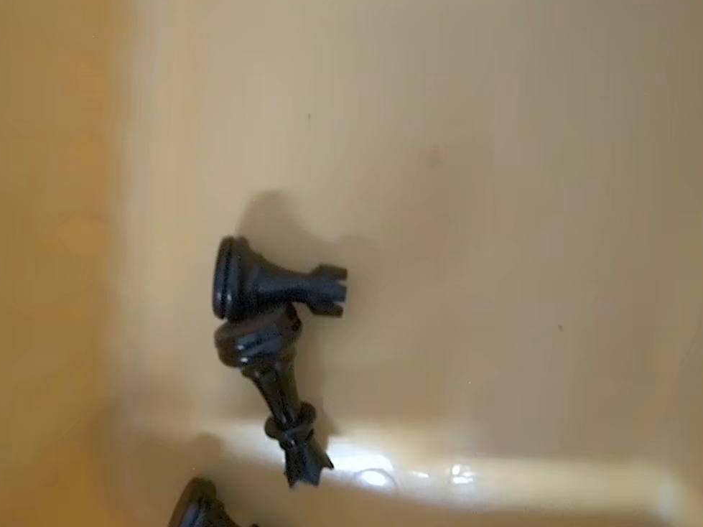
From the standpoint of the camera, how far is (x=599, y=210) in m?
0.11

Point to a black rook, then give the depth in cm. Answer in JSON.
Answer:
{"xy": [278, 281], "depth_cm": 10.6}

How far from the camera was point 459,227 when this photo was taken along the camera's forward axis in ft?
0.37

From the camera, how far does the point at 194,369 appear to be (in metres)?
0.12

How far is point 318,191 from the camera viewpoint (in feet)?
0.36

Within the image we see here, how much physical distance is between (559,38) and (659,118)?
25 millimetres

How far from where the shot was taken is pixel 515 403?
11.7cm

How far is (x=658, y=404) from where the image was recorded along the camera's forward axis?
11.6 centimetres

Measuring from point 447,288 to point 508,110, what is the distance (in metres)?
0.04

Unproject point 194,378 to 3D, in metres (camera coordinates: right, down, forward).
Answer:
(-0.040, 0.027, 0.117)

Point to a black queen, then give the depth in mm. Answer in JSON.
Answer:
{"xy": [272, 396], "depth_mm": 107}

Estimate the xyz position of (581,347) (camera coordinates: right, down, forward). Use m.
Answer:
(0.050, 0.018, 0.115)

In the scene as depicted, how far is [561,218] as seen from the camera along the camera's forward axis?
0.11m

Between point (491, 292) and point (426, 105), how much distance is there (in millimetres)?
41

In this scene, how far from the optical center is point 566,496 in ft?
0.39

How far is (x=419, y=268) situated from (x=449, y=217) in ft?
0.04
